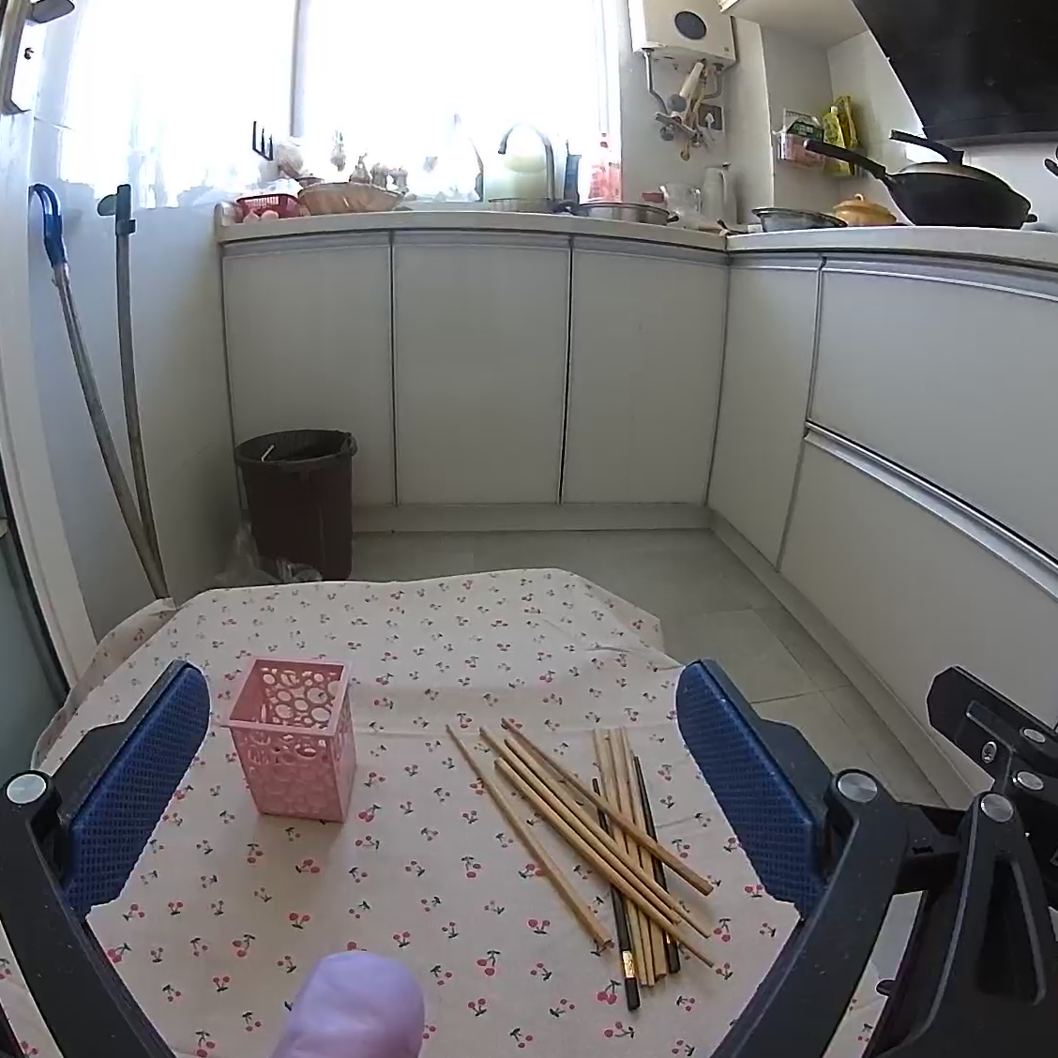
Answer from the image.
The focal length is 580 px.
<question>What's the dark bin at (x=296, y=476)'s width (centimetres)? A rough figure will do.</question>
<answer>22 centimetres</answer>
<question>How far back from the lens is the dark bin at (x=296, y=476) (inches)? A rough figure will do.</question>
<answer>43 inches</answer>
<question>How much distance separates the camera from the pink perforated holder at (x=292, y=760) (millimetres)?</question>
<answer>353 millimetres</answer>
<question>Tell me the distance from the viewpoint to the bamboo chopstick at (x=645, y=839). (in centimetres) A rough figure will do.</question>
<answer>34 centimetres</answer>
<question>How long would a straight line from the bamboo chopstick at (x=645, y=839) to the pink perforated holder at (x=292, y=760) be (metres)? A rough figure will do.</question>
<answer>0.25 metres</answer>
